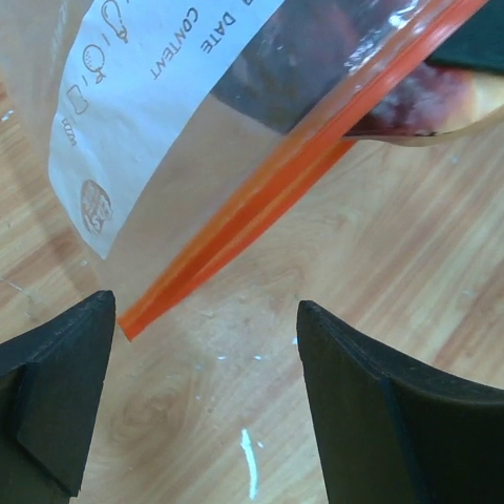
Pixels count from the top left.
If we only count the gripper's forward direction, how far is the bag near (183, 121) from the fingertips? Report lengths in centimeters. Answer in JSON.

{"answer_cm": 3}

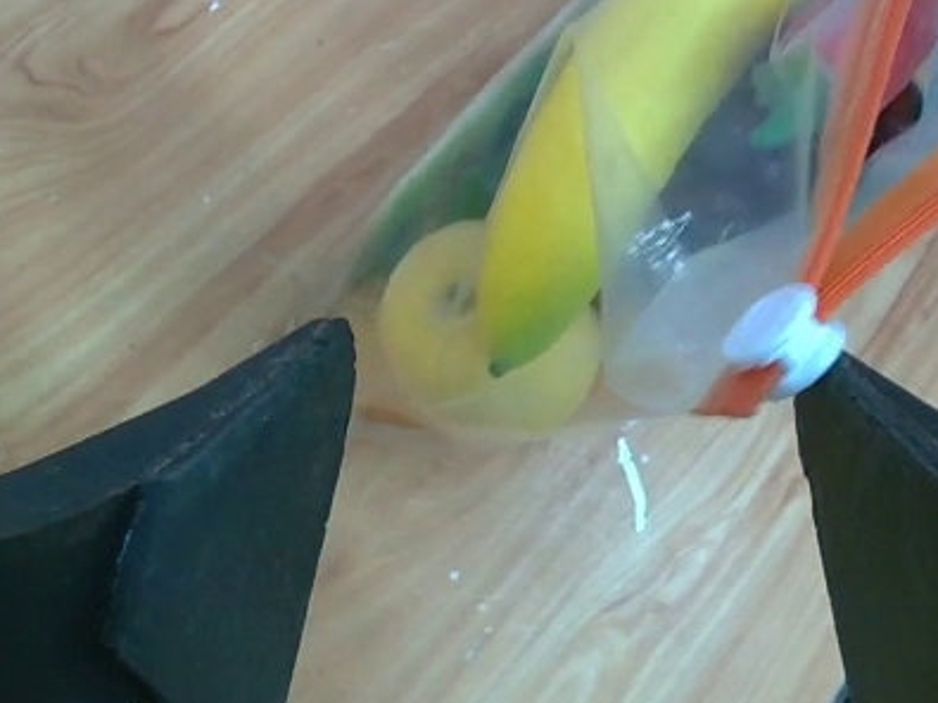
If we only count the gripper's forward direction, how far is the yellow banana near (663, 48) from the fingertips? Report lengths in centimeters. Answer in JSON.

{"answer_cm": 9}

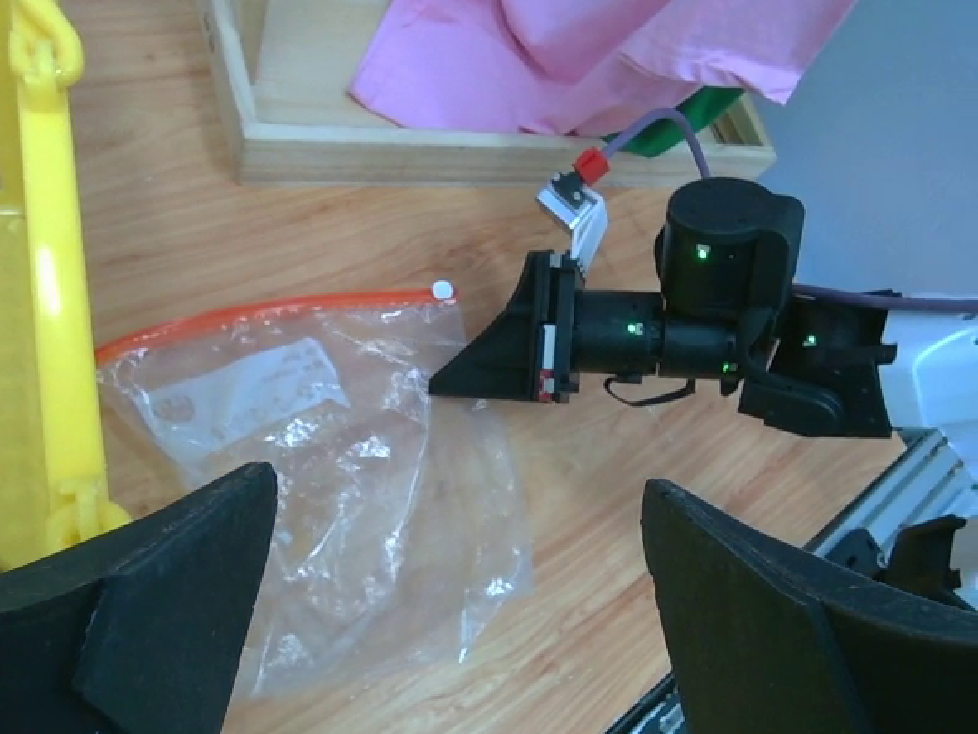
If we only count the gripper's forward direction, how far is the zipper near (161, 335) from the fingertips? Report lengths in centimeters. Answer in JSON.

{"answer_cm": 22}

